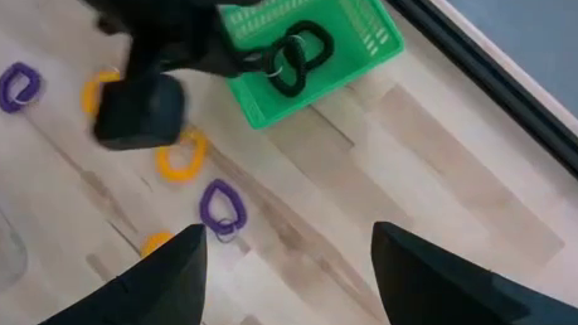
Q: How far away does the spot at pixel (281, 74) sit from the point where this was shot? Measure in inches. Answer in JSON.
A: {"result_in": 16.5}
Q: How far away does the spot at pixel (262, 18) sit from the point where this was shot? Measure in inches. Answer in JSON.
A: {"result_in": 16.0}
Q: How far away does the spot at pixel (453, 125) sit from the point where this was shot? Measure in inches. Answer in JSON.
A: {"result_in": 16.5}
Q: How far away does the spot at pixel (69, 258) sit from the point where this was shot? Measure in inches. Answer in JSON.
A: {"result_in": 15.7}
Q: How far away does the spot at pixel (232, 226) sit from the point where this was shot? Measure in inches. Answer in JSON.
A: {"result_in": 15.8}
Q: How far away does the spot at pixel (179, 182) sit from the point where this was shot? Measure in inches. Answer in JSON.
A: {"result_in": 16.1}
